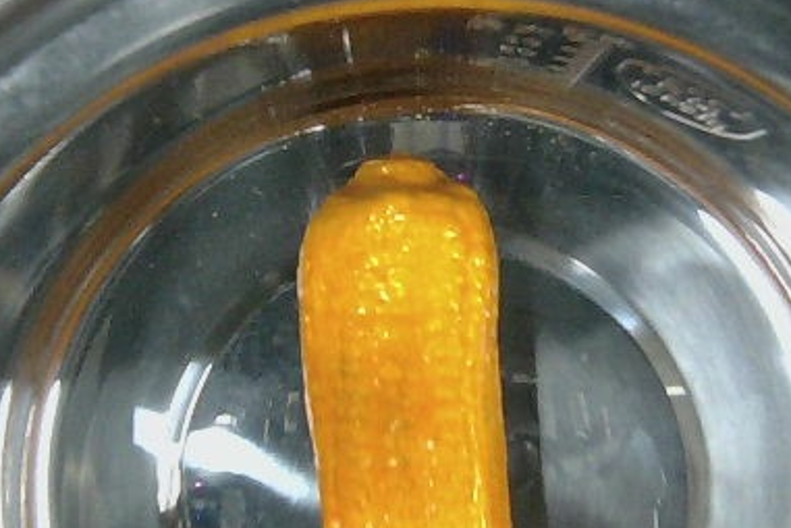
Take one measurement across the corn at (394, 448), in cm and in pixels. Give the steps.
True size ≈ 4.2 cm
Edges: (317, 454), (503, 442)
Apparent size = √((503 - 317)² + (454 - 442)²) = 186 px
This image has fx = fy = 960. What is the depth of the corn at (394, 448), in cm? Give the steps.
Depth = focal length · true size / apparent size = 960 · 4.2 / 186 = 21.7 cm
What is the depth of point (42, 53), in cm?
16.5
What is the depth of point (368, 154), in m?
0.233
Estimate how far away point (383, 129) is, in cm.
23.0
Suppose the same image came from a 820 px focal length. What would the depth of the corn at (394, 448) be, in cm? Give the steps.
Depth = focal length · true size / apparent size = 820 · 4.2 / 186 = 18.5 cm
